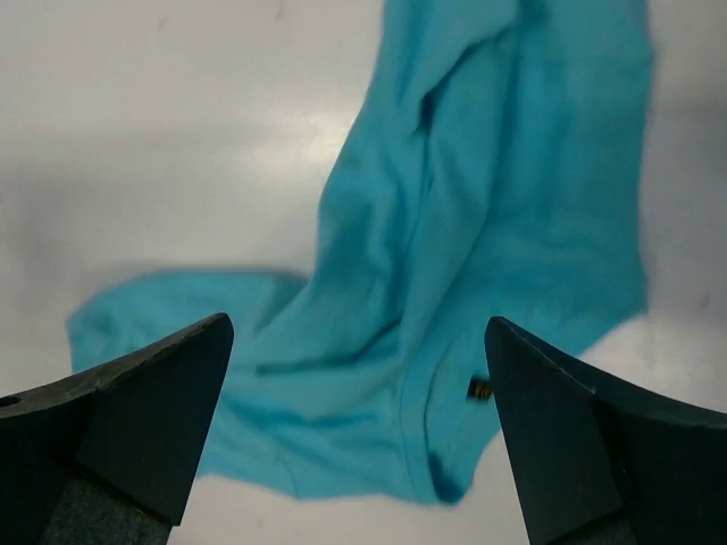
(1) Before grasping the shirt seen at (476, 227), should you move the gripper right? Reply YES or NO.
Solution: YES.
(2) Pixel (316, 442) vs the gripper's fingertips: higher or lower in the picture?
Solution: Lower.
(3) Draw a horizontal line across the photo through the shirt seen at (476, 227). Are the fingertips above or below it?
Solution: Below.
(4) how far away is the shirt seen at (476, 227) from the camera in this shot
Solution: Roughly 9.7 inches.
